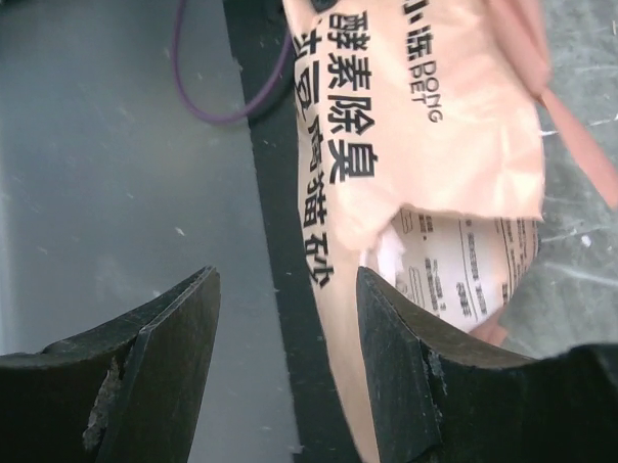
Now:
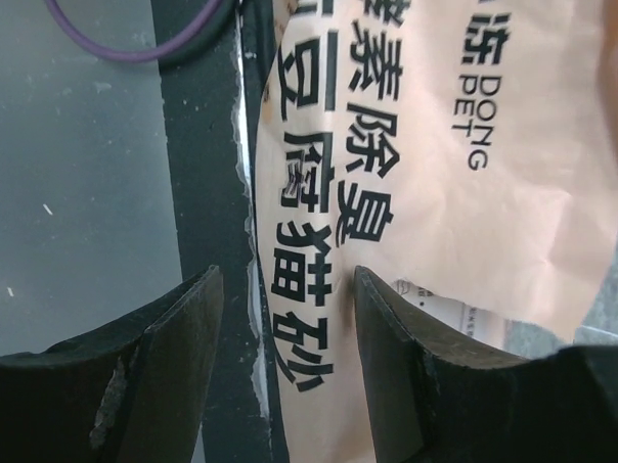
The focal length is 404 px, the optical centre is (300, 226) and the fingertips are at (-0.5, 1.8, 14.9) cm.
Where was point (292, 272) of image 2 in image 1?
[312, 207]
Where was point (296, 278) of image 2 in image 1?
[313, 210]
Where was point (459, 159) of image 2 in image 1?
[422, 119]
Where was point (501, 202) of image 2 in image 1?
[458, 139]
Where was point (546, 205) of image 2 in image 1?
[488, 132]
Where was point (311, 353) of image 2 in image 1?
[326, 255]
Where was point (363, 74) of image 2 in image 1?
[339, 78]
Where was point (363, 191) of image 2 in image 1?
[349, 144]
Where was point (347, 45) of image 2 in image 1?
[325, 65]
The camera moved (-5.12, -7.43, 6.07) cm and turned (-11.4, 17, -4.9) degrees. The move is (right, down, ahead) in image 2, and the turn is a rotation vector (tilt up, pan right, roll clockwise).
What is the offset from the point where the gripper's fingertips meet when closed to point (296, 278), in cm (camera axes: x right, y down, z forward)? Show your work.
Match in image 1: (313, 210)
Lens distortion: small
Without the rotation = (313, 210) rotated by (11.4, -17, 4.9) degrees = (194, 121)
Shift in y = 121 - 278 = -157 px
Pixels from centre = 121 - 226 = -105 px
Depth = (focal length * move down - pixels from centre * move ahead) / shift = (404 * (-7.43) - (-105) * 6.07) / (-157) = (-3001.72 - (-637.35)) / (-157) = -2364.37 / (-157) = 15.1 cm
Right of the camera = (x - centre x) * depth / focal length = (296 - 300) * 15.1 / 404 = -0.1 cm
Down from the camera = (y - centre y) * depth / focal length = (278 - 226) * 15.1 / 404 = 1.9 cm
From the fingertips = (right, down, depth) - fingertips = (-0.1, 1.9, 15.1) - (-0.5, 1.8, 14.9) = (0.4, 0.1, 0.2) cm
Would the fingertips close on that exact spot? yes
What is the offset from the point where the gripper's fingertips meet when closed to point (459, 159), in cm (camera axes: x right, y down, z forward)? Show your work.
Match in image 1: (422, 119)
Lens distortion: small
Without the rotation = (422, 119) rotated by (11.4, -17, 4.9) degrees = (315, 41)
Shift in x = 315 - 459 = -144 px
Pixels from centre = 315 - 300 = 15 px
Depth = (focal length * move right - pixels from centre * move ahead) / shift = (404 * (-5.12) - 15 * 6.07) / (-144) = (-2068.48 - 91.05) / (-144) = -2159.53 / (-144) = 15.0 cm
Right of the camera = (x - centre x) * depth / focal length = (459 - 300) * 15.0 / 404 = 5.9 cm
Down from the camera = (y - centre y) * depth / focal length = (159 - 226) * 15.0 / 404 = -2.5 cm
From the fingertips = (right, down, depth) - fingertips = (5.9, -2.5, 15.0) - (-0.5, 1.8, 14.9) = (6.4, -4.3, 0.1) cm
Would the fingertips close on that exact spot? no
